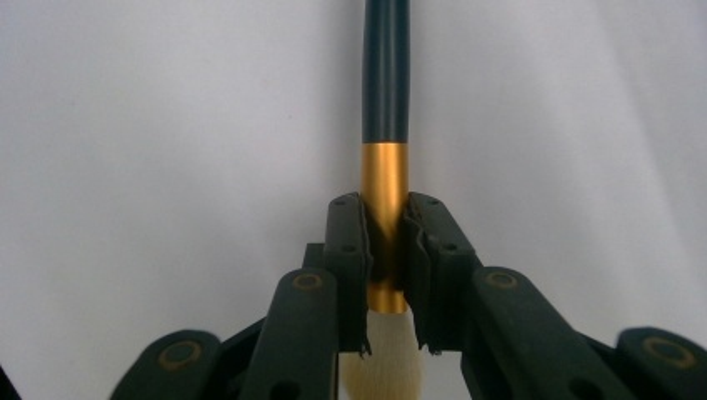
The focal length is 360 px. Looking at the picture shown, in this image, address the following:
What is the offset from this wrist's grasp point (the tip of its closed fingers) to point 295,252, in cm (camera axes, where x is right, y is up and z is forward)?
(-2.8, -1.1, 1.0)

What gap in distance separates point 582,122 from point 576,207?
0.098 feet

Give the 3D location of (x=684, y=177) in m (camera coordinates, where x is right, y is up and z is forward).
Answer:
(0.120, 0.008, 0.131)

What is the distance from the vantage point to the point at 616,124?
127 mm

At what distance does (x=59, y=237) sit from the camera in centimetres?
11.6

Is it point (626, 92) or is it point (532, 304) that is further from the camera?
point (626, 92)

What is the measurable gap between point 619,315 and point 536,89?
9.0cm

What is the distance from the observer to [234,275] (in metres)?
0.122

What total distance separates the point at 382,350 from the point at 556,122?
9.8cm

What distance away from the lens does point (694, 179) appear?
0.131 metres

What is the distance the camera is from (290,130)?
11.9cm

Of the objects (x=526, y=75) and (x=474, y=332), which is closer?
(x=474, y=332)

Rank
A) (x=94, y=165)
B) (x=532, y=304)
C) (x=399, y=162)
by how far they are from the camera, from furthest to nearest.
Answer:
(x=94, y=165), (x=399, y=162), (x=532, y=304)

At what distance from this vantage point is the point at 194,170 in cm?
11.8

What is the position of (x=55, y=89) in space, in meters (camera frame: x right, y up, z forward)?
(-0.092, 0.034, 0.111)

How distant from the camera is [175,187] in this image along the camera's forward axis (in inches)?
4.63

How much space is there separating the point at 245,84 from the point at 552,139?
0.347 feet

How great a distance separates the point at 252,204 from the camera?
120 mm

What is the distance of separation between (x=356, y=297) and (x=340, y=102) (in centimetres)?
7.0

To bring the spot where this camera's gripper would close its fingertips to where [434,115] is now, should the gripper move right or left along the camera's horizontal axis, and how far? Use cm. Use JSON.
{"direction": "right", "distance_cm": 1.9}

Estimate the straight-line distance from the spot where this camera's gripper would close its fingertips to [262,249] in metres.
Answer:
0.041

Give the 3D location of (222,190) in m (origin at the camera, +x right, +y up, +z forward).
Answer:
(-0.043, 0.003, 0.119)

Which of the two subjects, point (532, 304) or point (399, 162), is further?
point (399, 162)

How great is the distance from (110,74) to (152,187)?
3.7cm

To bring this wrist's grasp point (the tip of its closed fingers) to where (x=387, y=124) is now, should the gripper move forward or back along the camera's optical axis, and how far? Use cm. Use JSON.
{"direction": "back", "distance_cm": 2.7}

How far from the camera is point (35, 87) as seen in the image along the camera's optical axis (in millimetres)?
111

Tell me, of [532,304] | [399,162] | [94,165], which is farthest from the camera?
[94,165]
